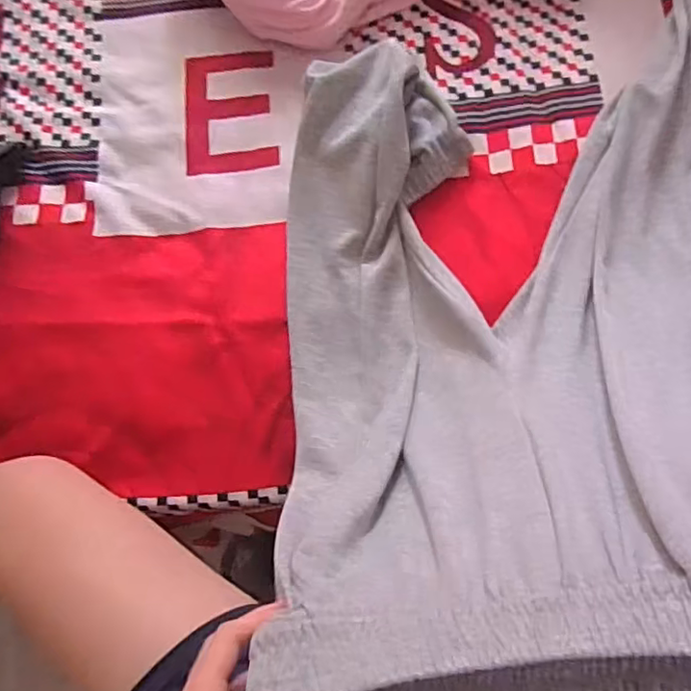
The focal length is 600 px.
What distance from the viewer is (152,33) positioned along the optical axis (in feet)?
2.58

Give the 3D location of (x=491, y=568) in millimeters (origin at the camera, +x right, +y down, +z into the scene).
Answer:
(94, 142, 366)

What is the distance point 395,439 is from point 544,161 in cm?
37.2

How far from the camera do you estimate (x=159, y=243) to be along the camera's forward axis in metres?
0.70

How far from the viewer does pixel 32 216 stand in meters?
0.73

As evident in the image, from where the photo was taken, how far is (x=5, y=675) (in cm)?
104.4

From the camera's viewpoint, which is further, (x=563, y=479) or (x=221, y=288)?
(x=221, y=288)

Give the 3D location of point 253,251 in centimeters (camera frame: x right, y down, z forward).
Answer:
(-9.5, -10.1, 67.9)

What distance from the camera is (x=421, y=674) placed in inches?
11.90

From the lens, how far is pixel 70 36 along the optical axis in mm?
803

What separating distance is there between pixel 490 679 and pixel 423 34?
70.4 cm

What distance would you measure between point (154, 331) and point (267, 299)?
0.435 ft

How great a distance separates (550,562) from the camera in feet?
1.15

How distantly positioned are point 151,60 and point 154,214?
20.7 centimetres

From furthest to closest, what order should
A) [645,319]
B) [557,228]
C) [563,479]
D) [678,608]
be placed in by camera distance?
[557,228]
[645,319]
[563,479]
[678,608]

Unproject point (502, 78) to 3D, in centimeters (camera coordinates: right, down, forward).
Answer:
(19.2, -31.8, 71.5)

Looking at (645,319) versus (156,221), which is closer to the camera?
(645,319)

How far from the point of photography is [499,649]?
0.30 meters

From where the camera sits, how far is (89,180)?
737 millimetres

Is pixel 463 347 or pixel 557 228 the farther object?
pixel 557 228

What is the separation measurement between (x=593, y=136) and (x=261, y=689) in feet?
2.07

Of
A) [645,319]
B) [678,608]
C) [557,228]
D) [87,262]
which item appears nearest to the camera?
[678,608]

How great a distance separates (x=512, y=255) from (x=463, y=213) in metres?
0.08
